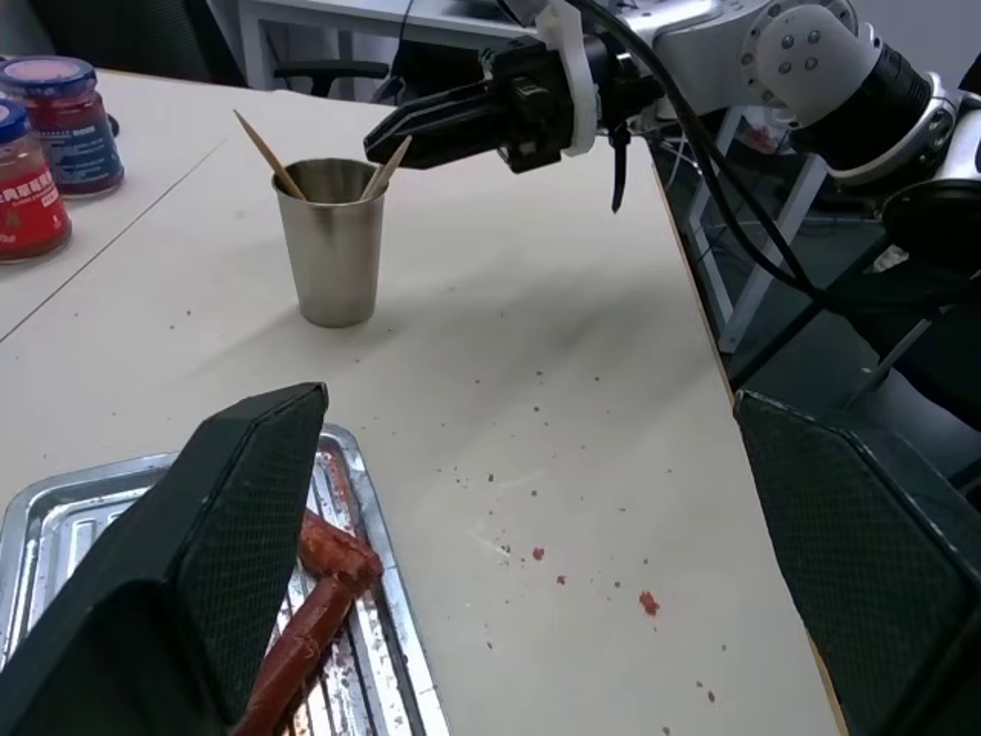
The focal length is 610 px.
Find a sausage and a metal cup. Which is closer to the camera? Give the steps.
Sausage: at (331, 551), depth ≈ 23.2 cm
Metal cup: at (331, 229), depth ≈ 32.9 cm
Compare the depths: 23.2 < 32.9
Answer: sausage
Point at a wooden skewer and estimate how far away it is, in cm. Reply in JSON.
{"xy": [287, 183], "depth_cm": 33.9}
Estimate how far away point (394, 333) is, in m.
0.373
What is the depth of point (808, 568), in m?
0.080
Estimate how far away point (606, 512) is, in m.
0.285
